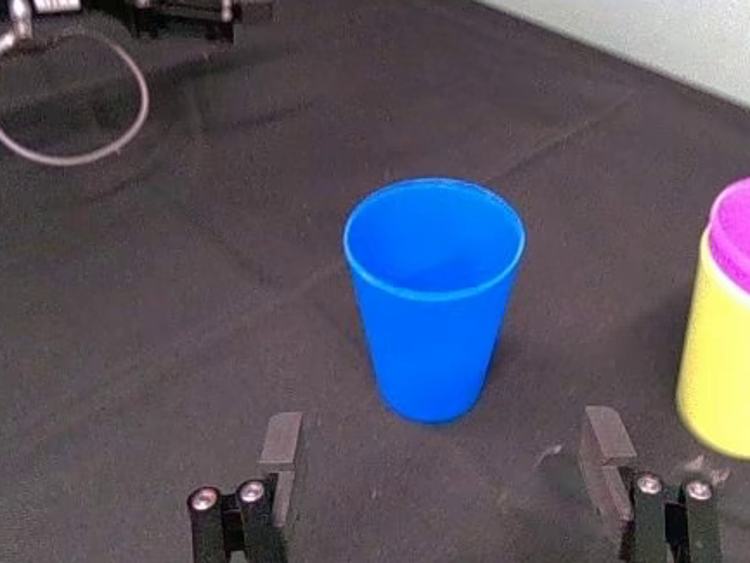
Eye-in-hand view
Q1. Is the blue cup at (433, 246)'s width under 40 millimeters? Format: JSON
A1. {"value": false}

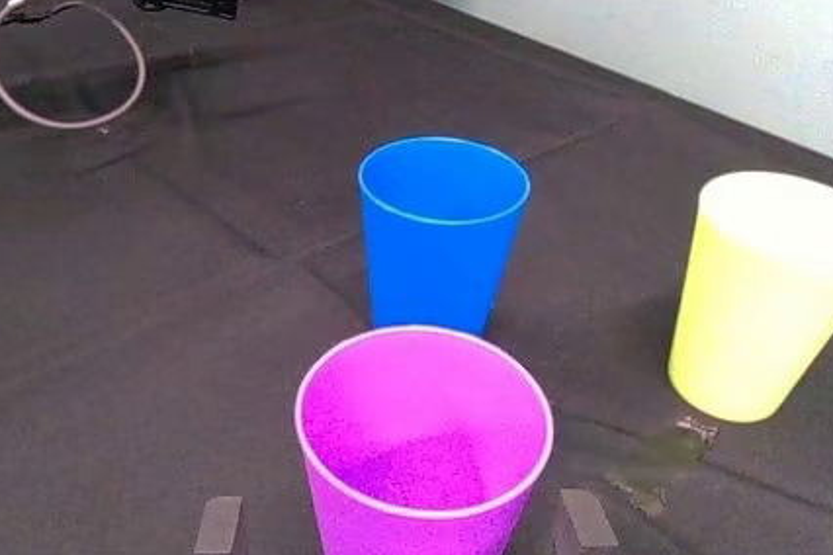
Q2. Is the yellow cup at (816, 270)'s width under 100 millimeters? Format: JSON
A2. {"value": true}

